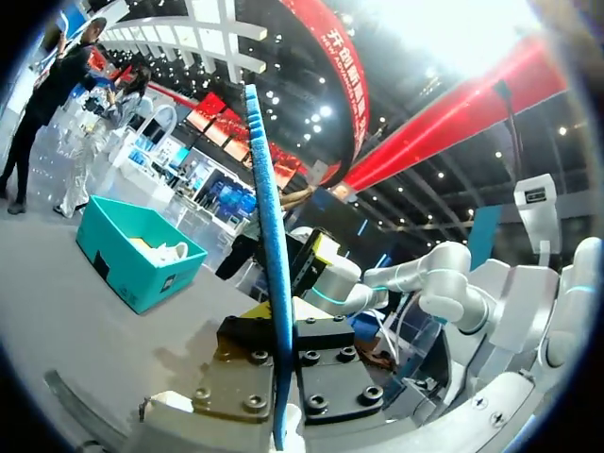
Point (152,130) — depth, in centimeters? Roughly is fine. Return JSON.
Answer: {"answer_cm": 472}
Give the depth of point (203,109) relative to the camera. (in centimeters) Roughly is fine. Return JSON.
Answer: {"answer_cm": 654}
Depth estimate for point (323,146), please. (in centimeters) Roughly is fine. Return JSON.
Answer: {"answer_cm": 680}
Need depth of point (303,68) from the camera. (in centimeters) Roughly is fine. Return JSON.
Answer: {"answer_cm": 410}
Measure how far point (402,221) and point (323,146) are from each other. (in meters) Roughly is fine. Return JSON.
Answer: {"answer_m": 4.70}
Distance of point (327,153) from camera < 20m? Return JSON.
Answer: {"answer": true}
